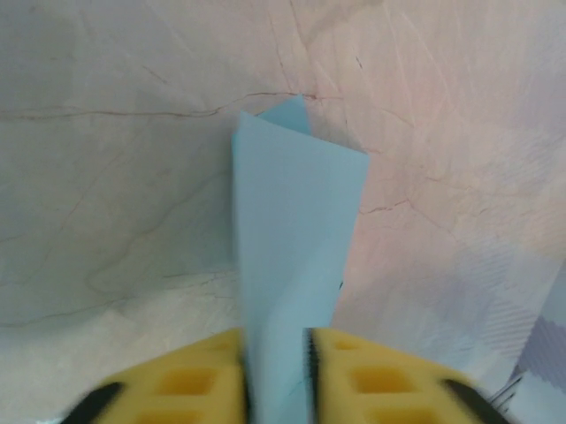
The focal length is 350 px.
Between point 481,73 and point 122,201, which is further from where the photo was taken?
point 481,73

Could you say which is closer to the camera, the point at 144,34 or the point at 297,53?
the point at 144,34

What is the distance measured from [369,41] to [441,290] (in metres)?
0.178

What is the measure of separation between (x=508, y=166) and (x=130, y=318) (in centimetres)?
24.6

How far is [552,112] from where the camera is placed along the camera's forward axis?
9.77 inches

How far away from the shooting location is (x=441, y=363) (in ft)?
0.945

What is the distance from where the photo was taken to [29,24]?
0.224 feet

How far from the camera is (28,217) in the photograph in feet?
0.260

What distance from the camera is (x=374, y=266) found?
17.4cm

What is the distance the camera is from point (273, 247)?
127 millimetres

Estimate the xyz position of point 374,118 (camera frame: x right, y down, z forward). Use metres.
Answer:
(0.038, -0.038, 0.138)

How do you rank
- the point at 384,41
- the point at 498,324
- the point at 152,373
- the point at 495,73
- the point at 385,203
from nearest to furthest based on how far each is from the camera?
1. the point at 152,373
2. the point at 384,41
3. the point at 385,203
4. the point at 495,73
5. the point at 498,324

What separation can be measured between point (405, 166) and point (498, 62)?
0.082 meters

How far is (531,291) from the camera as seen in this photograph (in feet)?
1.271

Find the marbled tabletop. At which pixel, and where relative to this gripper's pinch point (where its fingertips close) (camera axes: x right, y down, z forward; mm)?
[106,177], offset (-44, -44, -6)

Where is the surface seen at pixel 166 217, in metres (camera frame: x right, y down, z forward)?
(-0.032, 0.001, 0.099)

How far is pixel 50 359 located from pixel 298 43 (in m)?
0.115

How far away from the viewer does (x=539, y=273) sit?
38.3cm
